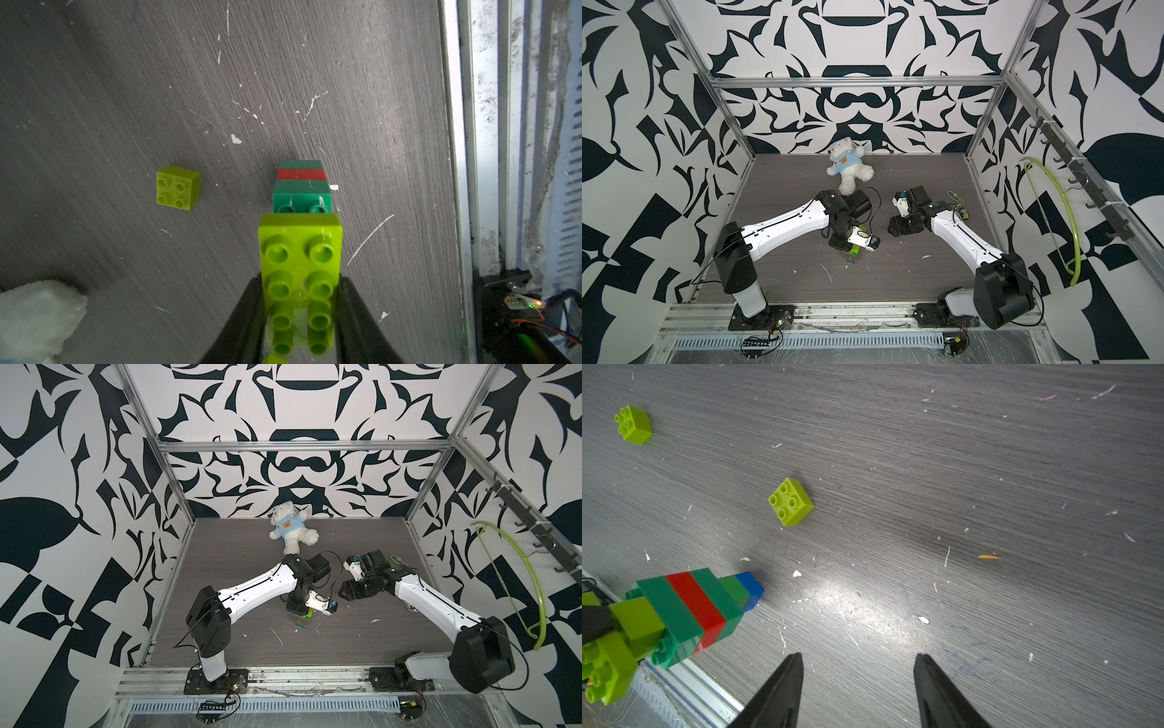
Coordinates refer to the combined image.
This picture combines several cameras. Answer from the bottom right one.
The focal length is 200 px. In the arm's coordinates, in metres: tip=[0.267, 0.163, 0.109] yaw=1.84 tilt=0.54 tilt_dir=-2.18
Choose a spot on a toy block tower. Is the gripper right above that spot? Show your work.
Toy block tower: at (692, 610)
Going straight down, the gripper lands at: (903, 600)
Offset right in the image: about -0.167 m
Offset up in the image: about -0.005 m
Image right, in the arm's axes = (cos(yaw), sin(yaw)) = (cos(1.84), sin(1.84)) = (-0.266, 0.964)
Image up, in the arm's axes = (-sin(yaw), cos(yaw)) = (-0.964, -0.266)
Move = offset right * image right + offset up * image up = -0.167 * (-0.266, 0.964) + (-0.005) * (-0.964, -0.266) = (0.049, -0.160) m
Goal = tip + move = (0.267, 0.163) + (0.049, -0.160) = (0.316, 0.003) m
Length of the move = sqrt(0.049^2 + (-0.160)^2) = 0.167 m
Lined up (within 0.02 m)? 0.167 >= 0.02, so no
